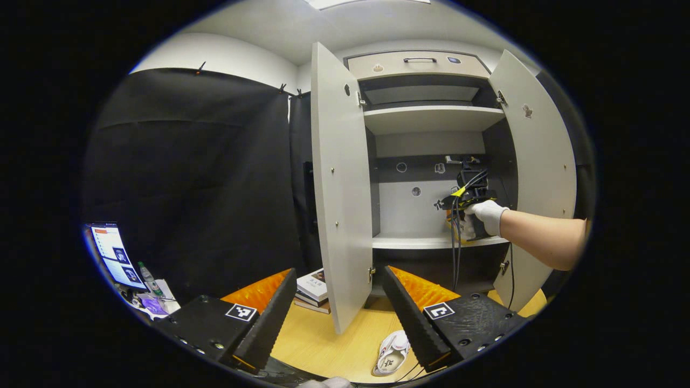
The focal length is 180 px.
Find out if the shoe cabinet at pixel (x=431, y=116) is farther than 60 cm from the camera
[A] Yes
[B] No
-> B
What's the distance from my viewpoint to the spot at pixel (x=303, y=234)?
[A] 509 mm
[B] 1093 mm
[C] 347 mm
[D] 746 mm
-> B
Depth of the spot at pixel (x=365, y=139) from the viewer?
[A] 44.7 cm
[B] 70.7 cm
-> A
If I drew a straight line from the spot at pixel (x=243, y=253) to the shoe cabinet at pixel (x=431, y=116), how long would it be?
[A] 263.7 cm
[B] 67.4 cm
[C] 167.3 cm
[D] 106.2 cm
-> D
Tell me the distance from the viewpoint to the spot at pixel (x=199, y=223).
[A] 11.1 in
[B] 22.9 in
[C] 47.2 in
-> B
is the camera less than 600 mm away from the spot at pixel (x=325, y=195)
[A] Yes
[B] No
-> A
